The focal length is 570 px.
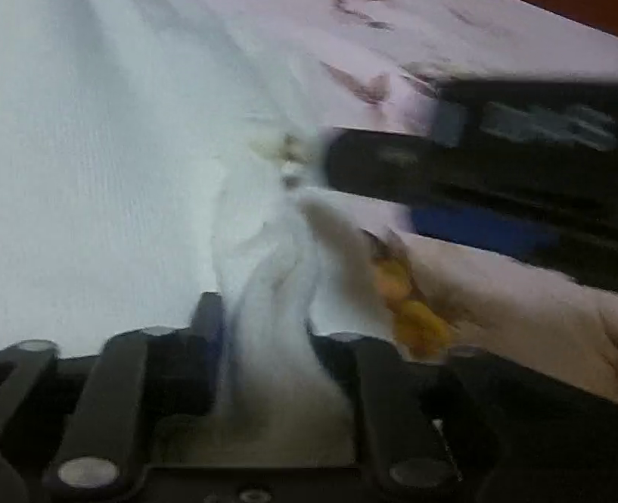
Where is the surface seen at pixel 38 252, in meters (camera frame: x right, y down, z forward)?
(-0.072, 0.002, 0.138)

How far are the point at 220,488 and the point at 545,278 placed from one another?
25.1 centimetres

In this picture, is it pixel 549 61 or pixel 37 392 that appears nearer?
pixel 37 392

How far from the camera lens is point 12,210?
0.460 ft

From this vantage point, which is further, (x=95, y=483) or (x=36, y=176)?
(x=36, y=176)

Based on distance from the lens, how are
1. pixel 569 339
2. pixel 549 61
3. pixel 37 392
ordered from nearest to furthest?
1. pixel 37 392
2. pixel 569 339
3. pixel 549 61

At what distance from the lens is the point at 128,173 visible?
6.22 inches

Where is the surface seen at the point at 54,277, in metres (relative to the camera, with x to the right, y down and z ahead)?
(-0.066, 0.008, 0.136)

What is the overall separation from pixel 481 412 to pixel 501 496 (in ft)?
0.070

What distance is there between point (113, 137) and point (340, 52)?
8.65 inches

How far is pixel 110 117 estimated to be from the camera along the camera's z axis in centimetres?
16.5

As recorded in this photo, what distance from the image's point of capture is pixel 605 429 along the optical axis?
7.0cm

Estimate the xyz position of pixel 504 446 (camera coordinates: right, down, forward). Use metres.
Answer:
(0.026, 0.026, 0.069)

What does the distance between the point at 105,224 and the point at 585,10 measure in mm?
1156

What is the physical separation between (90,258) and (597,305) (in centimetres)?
25.5

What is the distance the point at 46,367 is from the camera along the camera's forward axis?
0.087 meters

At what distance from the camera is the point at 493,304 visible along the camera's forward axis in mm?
247

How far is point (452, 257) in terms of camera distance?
0.848 feet

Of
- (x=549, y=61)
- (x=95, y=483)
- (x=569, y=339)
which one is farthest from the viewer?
(x=549, y=61)

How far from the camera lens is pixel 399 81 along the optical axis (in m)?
0.349

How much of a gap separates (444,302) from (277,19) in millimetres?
215

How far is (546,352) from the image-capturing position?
9.42 inches

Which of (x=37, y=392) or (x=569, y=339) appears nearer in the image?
(x=37, y=392)
